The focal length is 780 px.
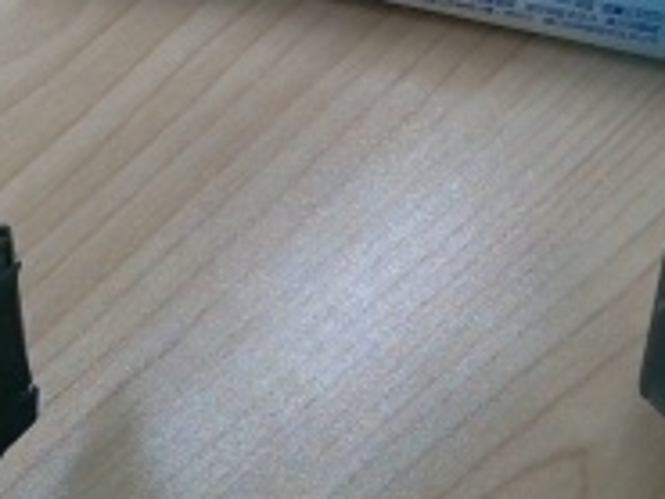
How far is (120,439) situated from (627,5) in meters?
0.10

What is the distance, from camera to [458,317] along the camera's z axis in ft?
0.41

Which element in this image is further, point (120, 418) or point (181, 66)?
point (181, 66)

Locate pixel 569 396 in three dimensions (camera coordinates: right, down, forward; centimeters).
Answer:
(3.5, 2.2, 11.7)

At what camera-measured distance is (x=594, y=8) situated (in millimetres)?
132

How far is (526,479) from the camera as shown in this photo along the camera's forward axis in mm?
112

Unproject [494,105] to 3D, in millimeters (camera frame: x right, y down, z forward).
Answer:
(29, -26, 142)

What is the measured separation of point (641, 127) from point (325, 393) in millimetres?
73

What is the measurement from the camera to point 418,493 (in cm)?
11.1

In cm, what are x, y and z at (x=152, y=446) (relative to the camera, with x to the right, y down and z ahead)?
(-2.7, 3.0, 11.4)

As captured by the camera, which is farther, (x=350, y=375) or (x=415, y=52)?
(x=415, y=52)

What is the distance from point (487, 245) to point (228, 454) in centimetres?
5.3

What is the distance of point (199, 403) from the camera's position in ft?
0.38

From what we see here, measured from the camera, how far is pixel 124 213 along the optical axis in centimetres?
13.3

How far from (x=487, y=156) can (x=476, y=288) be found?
0.084 ft

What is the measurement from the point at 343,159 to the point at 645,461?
0.222ft

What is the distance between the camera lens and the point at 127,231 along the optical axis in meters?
0.13

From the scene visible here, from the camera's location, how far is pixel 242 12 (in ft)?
0.50

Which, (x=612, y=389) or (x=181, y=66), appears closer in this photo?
(x=612, y=389)

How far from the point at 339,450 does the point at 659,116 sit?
8.2cm

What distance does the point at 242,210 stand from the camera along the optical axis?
0.13m
